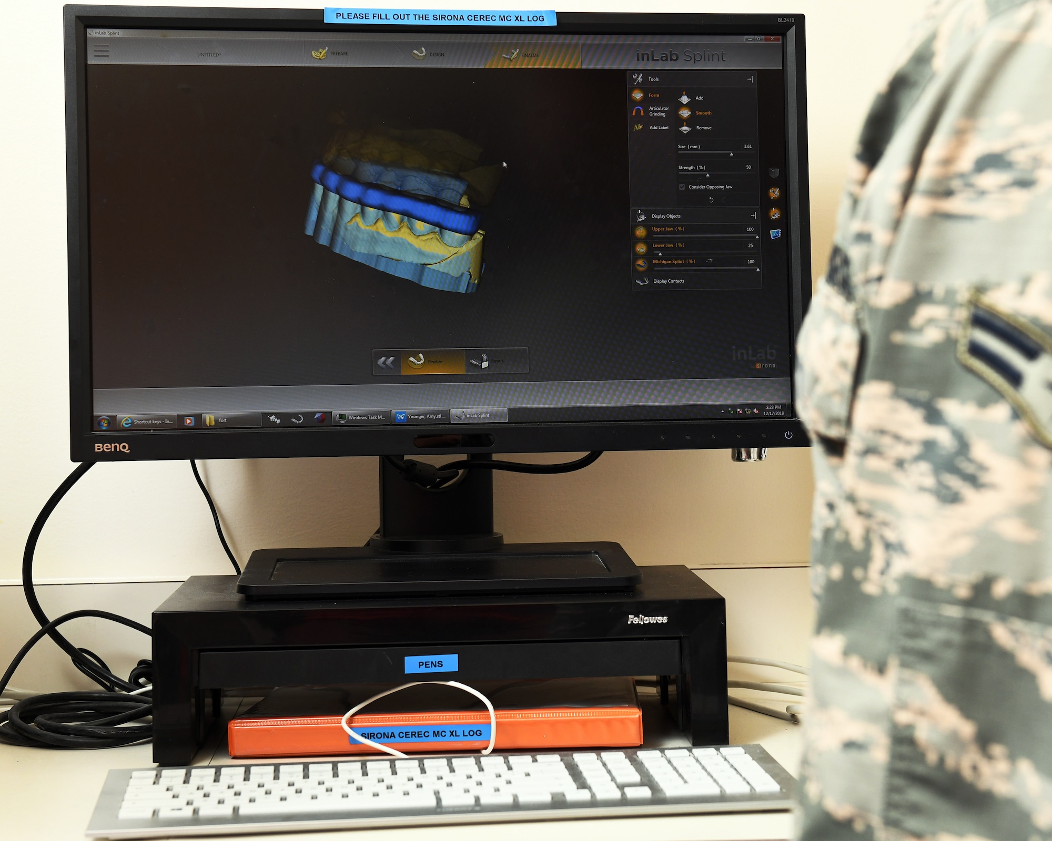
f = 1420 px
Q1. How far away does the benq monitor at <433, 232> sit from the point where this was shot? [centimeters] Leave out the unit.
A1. 109.8

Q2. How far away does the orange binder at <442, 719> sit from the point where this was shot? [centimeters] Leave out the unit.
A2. 99.5

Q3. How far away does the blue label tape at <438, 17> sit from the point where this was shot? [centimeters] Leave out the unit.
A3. 109.3

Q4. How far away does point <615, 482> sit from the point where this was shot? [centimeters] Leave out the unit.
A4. 125.6

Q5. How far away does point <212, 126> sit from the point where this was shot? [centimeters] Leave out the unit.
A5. 108.3

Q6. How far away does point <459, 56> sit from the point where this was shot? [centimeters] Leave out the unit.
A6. 110.1

